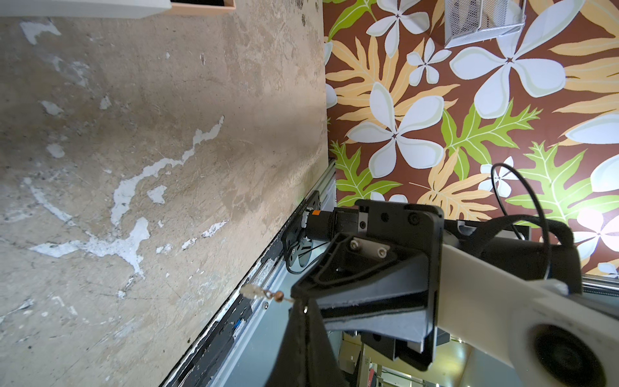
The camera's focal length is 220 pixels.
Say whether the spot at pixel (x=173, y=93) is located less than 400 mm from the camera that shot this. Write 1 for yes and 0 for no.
1
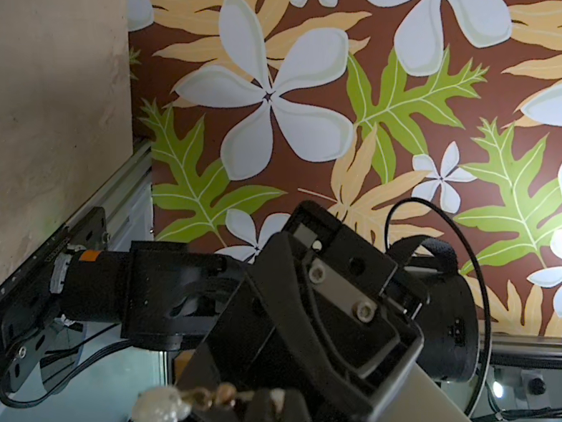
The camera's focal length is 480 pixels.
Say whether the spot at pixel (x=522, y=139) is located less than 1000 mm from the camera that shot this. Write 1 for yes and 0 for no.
1
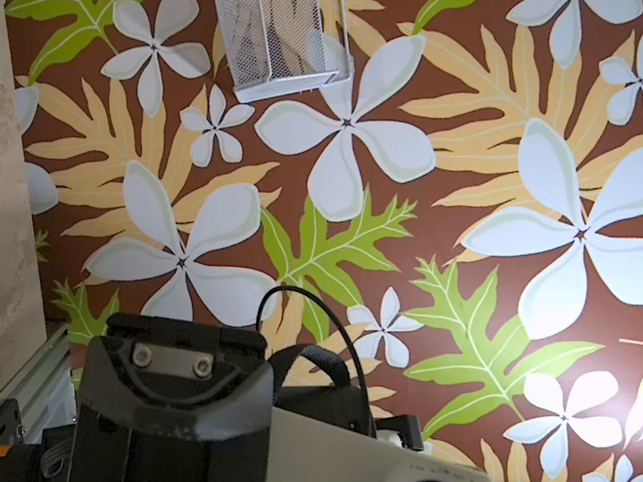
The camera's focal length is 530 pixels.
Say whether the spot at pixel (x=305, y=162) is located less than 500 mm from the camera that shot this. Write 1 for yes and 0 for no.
0
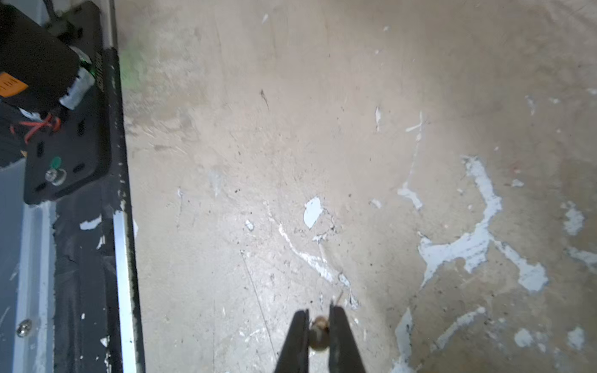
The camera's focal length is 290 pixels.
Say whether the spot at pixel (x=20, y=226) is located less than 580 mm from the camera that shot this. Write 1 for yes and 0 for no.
1
